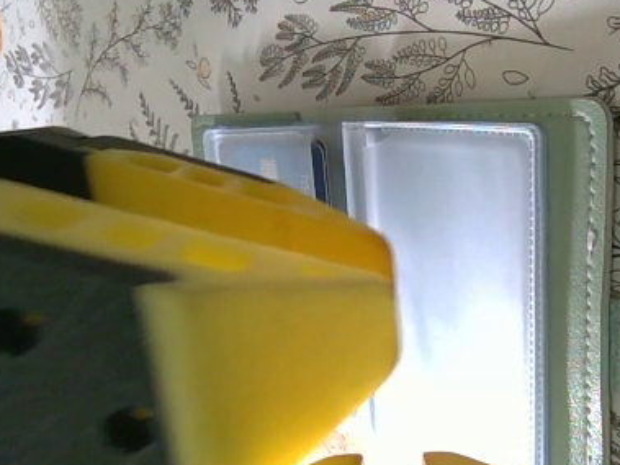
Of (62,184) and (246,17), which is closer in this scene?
(62,184)

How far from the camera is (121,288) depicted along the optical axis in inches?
2.99

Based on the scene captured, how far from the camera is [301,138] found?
7.40 inches

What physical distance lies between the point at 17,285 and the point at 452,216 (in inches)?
3.93

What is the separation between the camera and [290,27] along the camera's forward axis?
0.196 metres

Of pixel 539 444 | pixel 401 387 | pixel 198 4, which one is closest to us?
pixel 539 444

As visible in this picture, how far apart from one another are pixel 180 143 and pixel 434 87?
0.136m

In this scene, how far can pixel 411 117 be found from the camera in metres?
0.160

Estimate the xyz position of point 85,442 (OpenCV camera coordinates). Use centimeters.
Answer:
(-2.7, 2.6, 8.1)

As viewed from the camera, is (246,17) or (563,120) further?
(246,17)

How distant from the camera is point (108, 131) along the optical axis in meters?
0.319

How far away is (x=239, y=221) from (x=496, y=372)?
7.2 cm

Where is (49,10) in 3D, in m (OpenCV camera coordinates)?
(-0.133, -0.114, 0.347)

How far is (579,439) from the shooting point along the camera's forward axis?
0.444 ft

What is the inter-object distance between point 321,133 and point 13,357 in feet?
0.388

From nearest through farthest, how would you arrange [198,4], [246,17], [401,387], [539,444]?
[539,444] < [401,387] < [246,17] < [198,4]

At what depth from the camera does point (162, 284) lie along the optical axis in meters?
0.077

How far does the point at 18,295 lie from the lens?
0.077 meters

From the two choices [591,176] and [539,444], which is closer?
[591,176]

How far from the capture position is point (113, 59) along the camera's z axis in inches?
11.76

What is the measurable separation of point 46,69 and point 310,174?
0.799 feet

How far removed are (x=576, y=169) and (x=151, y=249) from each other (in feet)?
0.271

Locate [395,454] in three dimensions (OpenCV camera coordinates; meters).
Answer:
(0.025, 0.065, 0.186)
